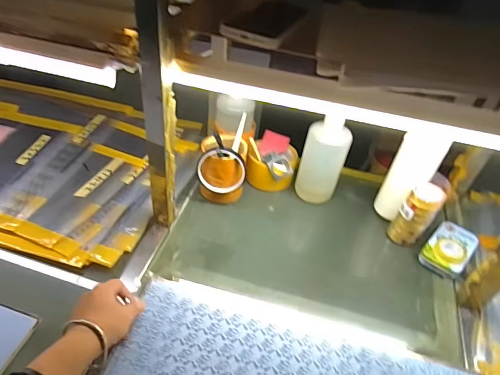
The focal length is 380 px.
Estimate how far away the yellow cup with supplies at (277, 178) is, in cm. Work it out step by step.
Edges: (259, 140), (259, 191)
Real size: about 9.9 cm
Size in pixels = 191 - 140 = 51 px
Distance = focal length * real size / size in pixels = 380 * 9.9 / 51 = 73.8 cm
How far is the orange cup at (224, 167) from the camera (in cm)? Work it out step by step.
Edges: (220, 138), (220, 204)
Real size: about 12.2 cm
Size in pixels = 204 - 138 = 66 px
Distance = focal length * real size / size in pixels = 380 * 12.2 / 66 = 70.2 cm
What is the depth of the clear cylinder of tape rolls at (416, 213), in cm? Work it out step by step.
Edges: (437, 184), (394, 243)
Real size: about 12.3 cm
Size in pixels = sqrt((437 - 394)^2 + (243 - 184)^2) = 73 px
Distance = focal length * real size / size in pixels = 380 * 12.3 / 73 = 64.0 cm
